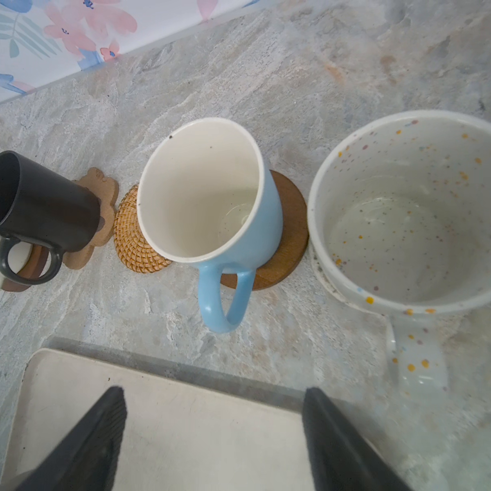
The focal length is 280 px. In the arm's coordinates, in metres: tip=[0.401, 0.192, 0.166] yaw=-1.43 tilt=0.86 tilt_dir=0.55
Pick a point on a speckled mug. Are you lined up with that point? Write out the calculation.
Speckled mug: at (427, 213)
Spot straight below the gripper: (287, 363)
Gap right in the image ≈ 0.109 m
Gap up in the image ≈ 0.096 m
Image right, in the arm's axes = (cos(yaw), sin(yaw)) = (cos(-1.43), sin(-1.43)) = (0.140, -0.990)
Image up, in the arm's axes = (-sin(yaw), cos(yaw)) = (0.990, 0.140)
Move = gap right · image right + gap up · image up = 0.109 · (0.140, -0.990) + 0.096 · (0.990, 0.140) = (0.110, -0.094) m
Target = tip + move = (0.401, 0.192) + (0.110, -0.094) = (0.511, 0.098) m
Length of the move = √(0.110² + (-0.094)²) = 0.145 m
Lined up (within 0.02 m)? 0.145 ≥ 0.02, so no
